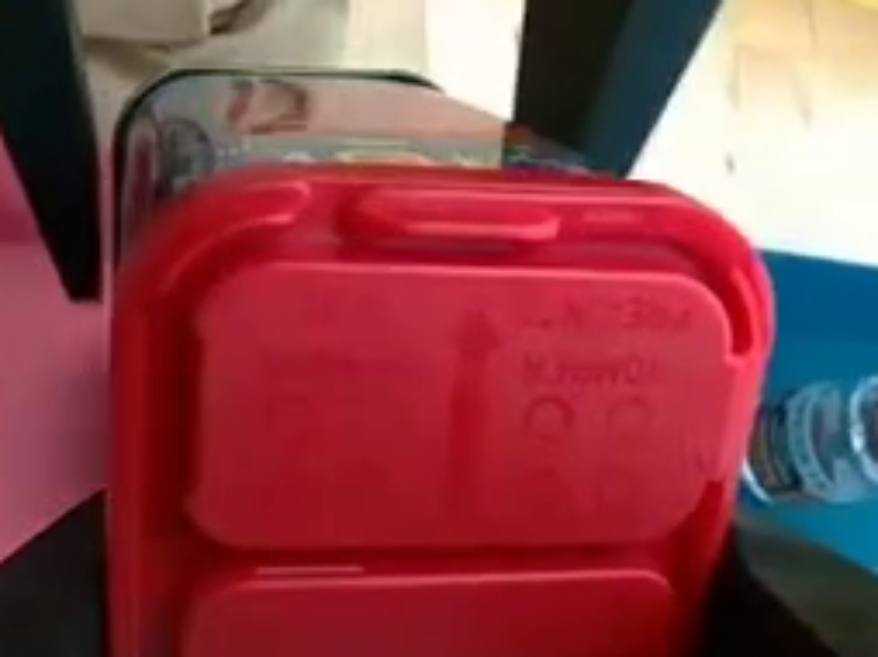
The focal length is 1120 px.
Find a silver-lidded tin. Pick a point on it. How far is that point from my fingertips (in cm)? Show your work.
Where the fingertips would meet: pixel (390, 528), depth ≈ 10.9 cm
Silver-lidded tin: pixel (852, 440), depth ≈ 35.3 cm
Forward = object depth - fingertip depth = 35.3 - 10.9 = 24.4 cm
Right of the fingertips ≈ 17.1 cm
Down from the fingertips ≈ 1.4 cm
Total distance = √(forward² + right² + down²) = √(24.4² + 17.1² + 1.4²) = 29.8 cm
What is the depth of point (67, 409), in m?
0.305
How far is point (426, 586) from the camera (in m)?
0.078
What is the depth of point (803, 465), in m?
0.371
